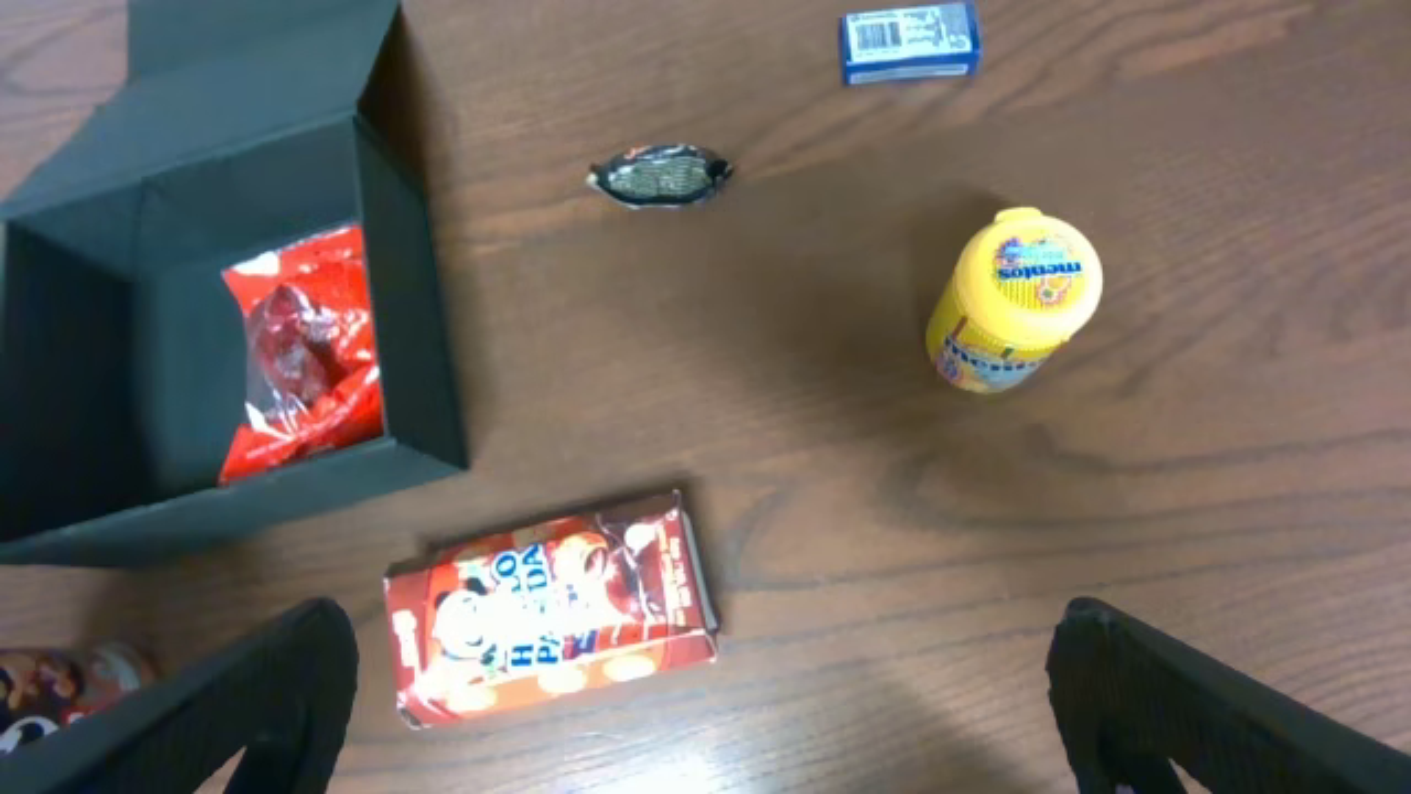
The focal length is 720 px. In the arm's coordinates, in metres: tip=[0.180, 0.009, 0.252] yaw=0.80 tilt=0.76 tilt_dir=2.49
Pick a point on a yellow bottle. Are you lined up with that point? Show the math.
Yellow bottle: pixel (1021, 296)
Spot straight below the gripper: (765, 642)
Error right in the image: about 0.109 m
Error up in the image: about 0.132 m
Image right, in the arm's axes = (cos(yaw), sin(yaw)) = (cos(0.80), sin(0.80)) = (0.697, 0.717)
Image up, in the arm's axes = (-sin(yaw), cos(yaw)) = (-0.717, 0.697)
Move = error right * image right + error up * image up = 0.109 * (0.697, 0.717) + 0.132 * (-0.717, 0.697) = (-0.019, 0.170) m
Goal = tip + move = (0.180, 0.009) + (-0.019, 0.170) = (0.161, 0.179) m
Distance to move = sqrt((-0.019)^2 + 0.170^2) = 0.171 m
Lined up (within 0.02 m)? 0.171 >= 0.02, so no
